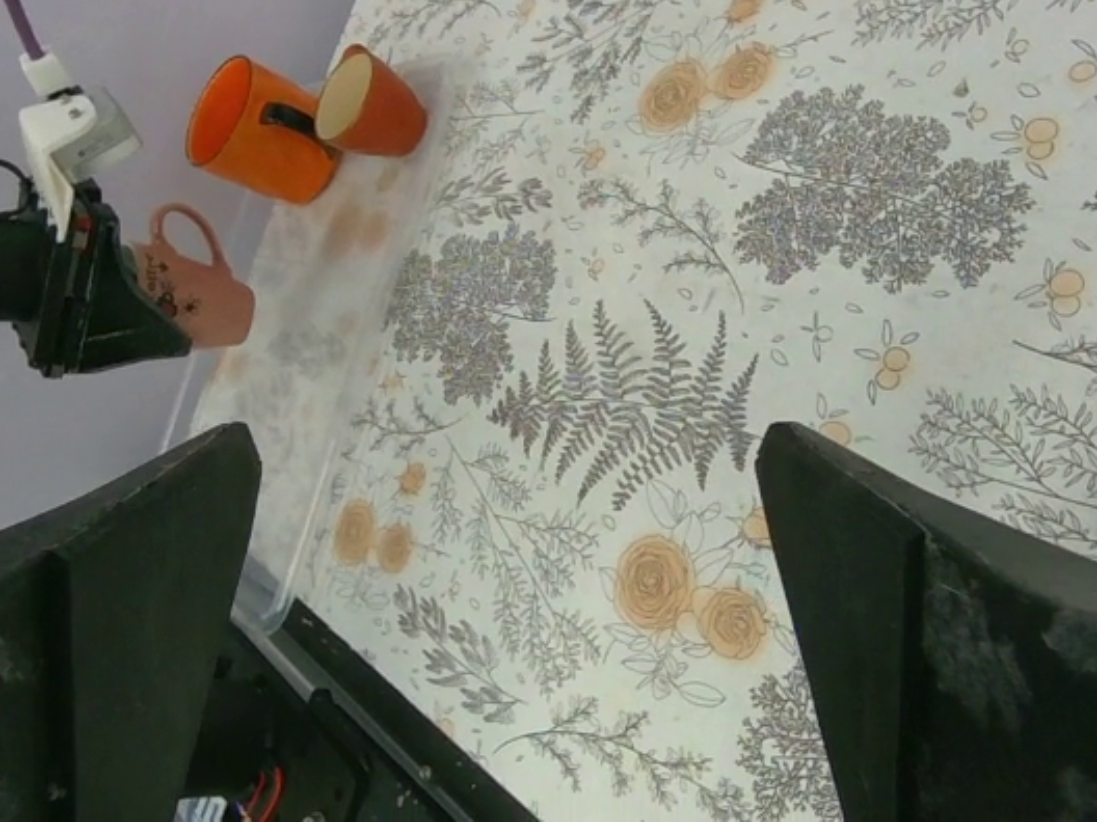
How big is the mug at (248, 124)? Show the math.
Actual span ≈ 11.8 cm
Edges: (198, 100), (336, 168)
Span in the image = √((336 - 198)² + (168 - 100)²) = 154 px
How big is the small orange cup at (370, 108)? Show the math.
Actual span ≈ 7.1 cm
Edges: (327, 85), (422, 136)
Span in the image = √((422 - 327)² + (136 - 85)²) = 108 px
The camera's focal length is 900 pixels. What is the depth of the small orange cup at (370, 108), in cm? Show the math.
Distance = focal length · actual span / span in the image = 900 · 7.1 / 108 = 59.2 cm
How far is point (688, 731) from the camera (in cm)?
34.7
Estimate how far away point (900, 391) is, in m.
0.329
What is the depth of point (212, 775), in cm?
48.5
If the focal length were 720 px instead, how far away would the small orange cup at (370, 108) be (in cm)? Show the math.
Distance = focal length · actual span / span in the image = 720 · 7.1 / 108 = 47.3 cm
